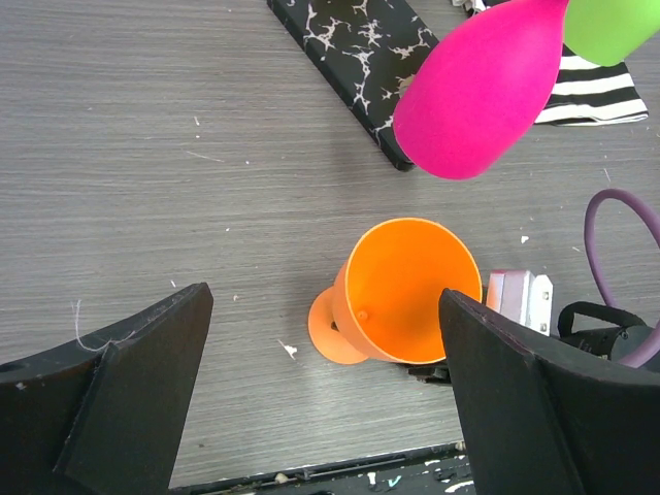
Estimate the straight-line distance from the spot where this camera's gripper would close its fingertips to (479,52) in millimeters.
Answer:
160

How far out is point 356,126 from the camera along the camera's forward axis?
440 mm

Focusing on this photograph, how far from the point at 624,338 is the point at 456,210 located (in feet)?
0.71

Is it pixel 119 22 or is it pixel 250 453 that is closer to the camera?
pixel 250 453

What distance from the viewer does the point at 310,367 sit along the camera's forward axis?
0.37m

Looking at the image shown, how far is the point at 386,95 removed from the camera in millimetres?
434

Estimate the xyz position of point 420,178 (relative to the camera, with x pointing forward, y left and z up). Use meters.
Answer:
(0.437, -0.098, 0.076)

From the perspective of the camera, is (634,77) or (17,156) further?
(634,77)

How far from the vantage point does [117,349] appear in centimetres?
8.6

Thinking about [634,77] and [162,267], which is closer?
[162,267]

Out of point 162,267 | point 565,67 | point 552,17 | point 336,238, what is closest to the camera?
point 552,17

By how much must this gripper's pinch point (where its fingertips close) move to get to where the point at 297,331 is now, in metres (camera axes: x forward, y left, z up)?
(0.223, 0.028, -0.059)

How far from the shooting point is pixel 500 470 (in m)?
0.10

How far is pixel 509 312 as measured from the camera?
23.4 cm

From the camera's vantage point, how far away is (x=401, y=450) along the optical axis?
36.3cm

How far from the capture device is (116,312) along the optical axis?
349 millimetres

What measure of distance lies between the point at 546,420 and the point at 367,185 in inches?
14.23

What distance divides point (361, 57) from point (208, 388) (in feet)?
1.22

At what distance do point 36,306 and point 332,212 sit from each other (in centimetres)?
27.5

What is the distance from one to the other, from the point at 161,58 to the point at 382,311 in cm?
34.5

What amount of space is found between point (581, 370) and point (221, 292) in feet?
1.08

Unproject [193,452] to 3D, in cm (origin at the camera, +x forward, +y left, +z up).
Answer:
(33.3, 11.4, -16.9)

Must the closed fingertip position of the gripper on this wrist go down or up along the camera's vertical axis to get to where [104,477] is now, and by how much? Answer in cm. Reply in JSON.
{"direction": "down", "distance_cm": 3.0}

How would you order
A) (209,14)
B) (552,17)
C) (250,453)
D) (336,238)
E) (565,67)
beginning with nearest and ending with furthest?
1. (552,17)
2. (250,453)
3. (336,238)
4. (209,14)
5. (565,67)

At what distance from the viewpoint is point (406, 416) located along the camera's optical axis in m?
0.37

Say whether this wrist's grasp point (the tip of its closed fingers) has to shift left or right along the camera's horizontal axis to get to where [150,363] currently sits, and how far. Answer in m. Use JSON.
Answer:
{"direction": "left", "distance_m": 0.042}

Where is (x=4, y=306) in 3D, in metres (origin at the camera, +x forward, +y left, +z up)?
(0.334, 0.273, -0.048)
